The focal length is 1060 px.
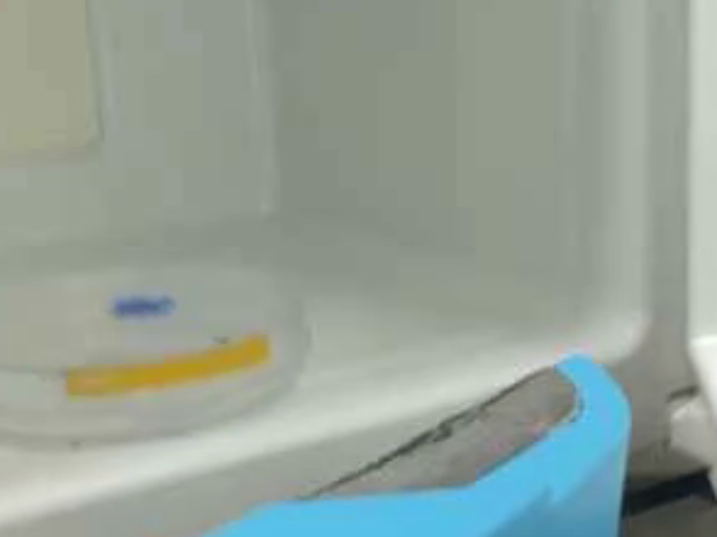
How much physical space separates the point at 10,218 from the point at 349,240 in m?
0.16

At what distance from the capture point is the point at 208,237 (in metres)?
0.54

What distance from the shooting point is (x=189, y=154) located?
0.53m

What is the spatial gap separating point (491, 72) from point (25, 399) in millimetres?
185

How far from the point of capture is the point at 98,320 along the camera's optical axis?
422 mm

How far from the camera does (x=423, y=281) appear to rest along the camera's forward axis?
0.43 meters

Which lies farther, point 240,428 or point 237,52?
point 237,52

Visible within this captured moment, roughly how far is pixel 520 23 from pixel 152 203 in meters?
0.24

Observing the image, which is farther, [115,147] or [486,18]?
[115,147]

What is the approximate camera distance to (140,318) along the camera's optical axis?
0.42 metres

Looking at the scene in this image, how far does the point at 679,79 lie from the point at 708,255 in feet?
0.17

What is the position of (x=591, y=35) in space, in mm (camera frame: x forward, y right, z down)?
(316, 71, -71)

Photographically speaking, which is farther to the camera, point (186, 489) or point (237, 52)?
point (237, 52)

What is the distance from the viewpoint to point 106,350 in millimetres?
394

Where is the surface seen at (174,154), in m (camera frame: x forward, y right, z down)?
(0.525, -0.089, -0.055)

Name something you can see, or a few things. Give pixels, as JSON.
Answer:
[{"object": "yellow strip", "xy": [169, 367]}]

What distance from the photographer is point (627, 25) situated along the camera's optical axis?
30.0cm

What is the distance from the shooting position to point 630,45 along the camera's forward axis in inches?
11.82
